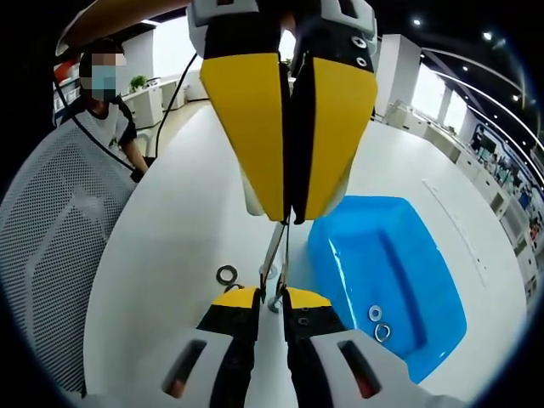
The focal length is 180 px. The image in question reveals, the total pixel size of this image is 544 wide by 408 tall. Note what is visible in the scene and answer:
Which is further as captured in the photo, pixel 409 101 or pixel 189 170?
pixel 409 101

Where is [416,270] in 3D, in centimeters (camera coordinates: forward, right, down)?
(13.5, 14.8, 6.6)

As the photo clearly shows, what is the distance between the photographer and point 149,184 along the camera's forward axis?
0.223 m

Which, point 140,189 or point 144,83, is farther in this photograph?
point 144,83

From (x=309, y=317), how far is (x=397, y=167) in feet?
1.314

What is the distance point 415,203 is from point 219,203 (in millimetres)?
319

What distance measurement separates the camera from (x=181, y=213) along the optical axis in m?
0.190

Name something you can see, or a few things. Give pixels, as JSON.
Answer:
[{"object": "tweezers", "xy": [274, 249]}]

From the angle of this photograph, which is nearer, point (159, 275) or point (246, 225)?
point (159, 275)

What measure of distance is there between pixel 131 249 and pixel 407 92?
4.533 m

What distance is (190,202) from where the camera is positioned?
0.670ft

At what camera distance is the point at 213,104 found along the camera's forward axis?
0.124 ft

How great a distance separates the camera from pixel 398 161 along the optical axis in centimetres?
36.0

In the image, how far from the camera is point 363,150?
1.216ft

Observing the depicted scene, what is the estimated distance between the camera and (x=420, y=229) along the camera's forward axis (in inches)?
5.44

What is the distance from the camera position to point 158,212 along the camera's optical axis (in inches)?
7.37

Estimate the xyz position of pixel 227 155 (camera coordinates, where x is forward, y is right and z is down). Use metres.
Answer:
(0.291, -0.080, -0.089)

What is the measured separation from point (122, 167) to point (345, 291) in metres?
0.316
